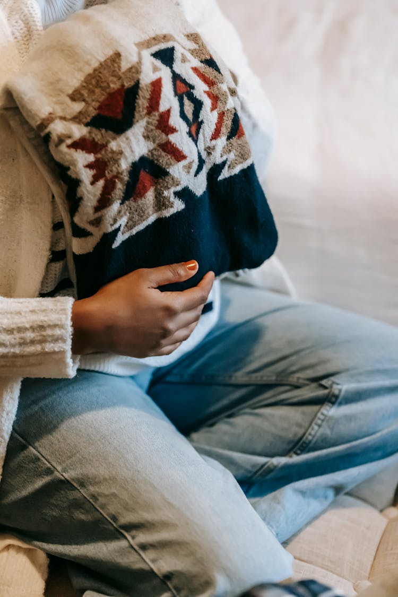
Question: Let me know the depth of the dark patterned fabric located at (158, 166). Report lengths in cm.
Answer: 83.5 centimetres

